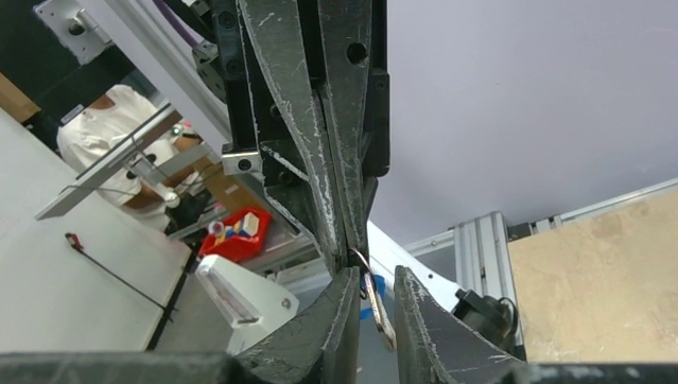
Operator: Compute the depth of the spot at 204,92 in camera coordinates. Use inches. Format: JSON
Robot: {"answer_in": 27.4}
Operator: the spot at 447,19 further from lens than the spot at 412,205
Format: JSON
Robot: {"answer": false}
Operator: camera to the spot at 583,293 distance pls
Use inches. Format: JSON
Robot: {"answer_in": 23.3}
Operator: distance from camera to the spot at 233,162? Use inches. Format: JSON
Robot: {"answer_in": 8.6}
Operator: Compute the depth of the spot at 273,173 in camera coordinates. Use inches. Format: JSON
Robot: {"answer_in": 8.3}
